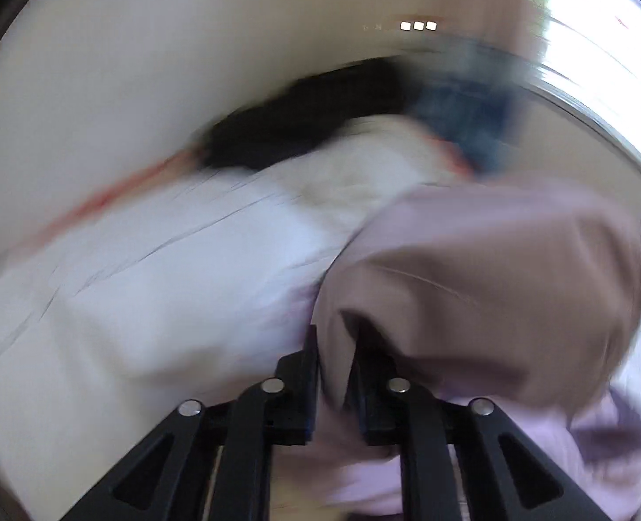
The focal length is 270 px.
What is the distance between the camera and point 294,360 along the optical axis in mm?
88

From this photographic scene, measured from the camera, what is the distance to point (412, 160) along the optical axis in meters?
0.618

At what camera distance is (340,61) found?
717 millimetres

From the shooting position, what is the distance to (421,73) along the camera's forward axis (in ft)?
2.070

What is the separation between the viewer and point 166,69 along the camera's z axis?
0.385m

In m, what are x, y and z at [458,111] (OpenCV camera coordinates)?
(0.399, -0.445, 0.646)

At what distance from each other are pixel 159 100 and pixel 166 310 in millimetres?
450

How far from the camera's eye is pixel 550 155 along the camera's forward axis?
2.023 feet

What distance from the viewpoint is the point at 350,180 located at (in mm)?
525

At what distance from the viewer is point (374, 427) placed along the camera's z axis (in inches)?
2.37

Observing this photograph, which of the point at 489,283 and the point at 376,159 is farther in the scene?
the point at 376,159

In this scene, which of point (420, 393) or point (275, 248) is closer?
point (420, 393)

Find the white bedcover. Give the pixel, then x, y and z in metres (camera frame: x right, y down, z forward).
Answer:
(158,282), at (-0.167, 0.021, 0.246)

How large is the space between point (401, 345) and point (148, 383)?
0.236 metres

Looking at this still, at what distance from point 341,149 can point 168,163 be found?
35.4cm

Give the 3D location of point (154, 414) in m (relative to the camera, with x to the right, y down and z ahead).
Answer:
(-0.159, 0.142, 0.192)

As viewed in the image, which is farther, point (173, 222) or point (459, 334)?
point (173, 222)

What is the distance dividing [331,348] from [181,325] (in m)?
0.205
